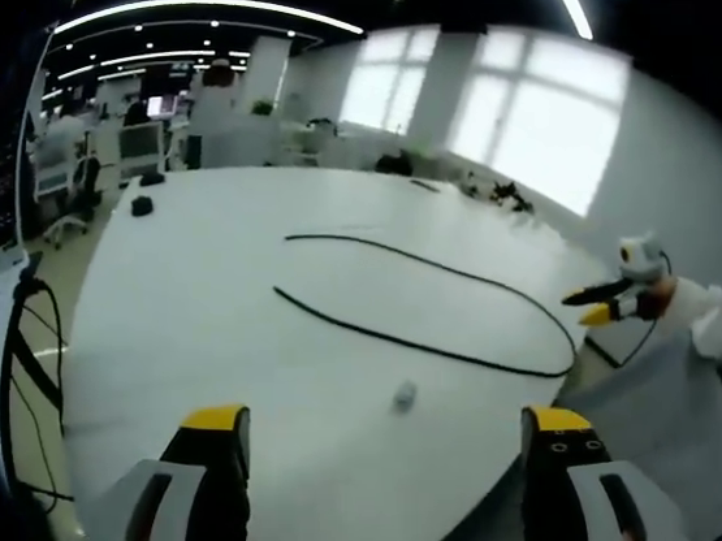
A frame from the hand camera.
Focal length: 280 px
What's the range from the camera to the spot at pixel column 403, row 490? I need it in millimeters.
The camera is separated from the spot at pixel column 403, row 490 by 191 millimeters.

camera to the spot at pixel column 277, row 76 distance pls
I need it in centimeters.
The camera is separated from the spot at pixel column 277, row 76 by 402.6 centimeters.

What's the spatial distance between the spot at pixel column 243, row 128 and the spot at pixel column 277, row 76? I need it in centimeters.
The estimated distance from the spot at pixel column 277, row 76 to the spot at pixel column 243, row 128 is 419.4 centimeters.

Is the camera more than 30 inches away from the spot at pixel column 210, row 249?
no

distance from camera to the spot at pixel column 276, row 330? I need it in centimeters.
The camera sees the spot at pixel column 276, row 330 at a depth of 33.6 centimeters.

